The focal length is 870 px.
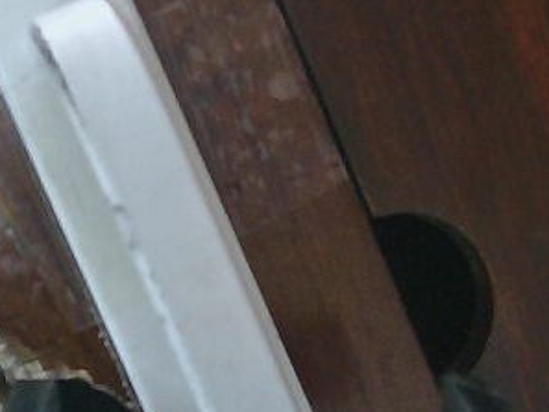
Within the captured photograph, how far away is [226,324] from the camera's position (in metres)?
0.13

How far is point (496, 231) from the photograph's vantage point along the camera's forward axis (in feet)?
0.61

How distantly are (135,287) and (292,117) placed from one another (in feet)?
0.15

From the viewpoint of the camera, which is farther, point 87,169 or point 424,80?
point 424,80

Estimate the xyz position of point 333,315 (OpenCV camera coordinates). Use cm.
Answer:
(1.2, 2.2, 17.6)

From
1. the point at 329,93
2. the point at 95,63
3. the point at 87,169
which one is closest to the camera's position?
the point at 95,63

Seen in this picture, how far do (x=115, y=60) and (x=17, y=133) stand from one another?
37 mm

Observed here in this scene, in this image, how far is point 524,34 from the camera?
0.18 m

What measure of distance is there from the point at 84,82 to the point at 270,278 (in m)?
0.06

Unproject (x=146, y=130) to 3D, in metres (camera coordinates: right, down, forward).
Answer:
(-0.019, -0.012, 0.130)

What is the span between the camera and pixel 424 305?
0.596 ft

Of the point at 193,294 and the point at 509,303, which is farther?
the point at 509,303

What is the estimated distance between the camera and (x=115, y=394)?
16.4cm

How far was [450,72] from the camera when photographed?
18.1cm

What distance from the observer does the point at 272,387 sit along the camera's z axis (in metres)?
0.14

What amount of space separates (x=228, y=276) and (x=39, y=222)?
0.148 feet

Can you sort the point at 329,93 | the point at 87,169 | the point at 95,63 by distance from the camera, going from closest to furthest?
the point at 95,63, the point at 87,169, the point at 329,93

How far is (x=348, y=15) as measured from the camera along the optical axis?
17.5 centimetres

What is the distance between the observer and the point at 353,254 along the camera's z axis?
0.580 ft

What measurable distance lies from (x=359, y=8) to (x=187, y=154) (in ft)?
0.20

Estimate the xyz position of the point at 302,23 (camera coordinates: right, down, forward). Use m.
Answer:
(0.005, -0.036, 0.173)

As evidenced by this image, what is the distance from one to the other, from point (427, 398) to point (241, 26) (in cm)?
8.4

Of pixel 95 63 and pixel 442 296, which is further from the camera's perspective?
pixel 442 296
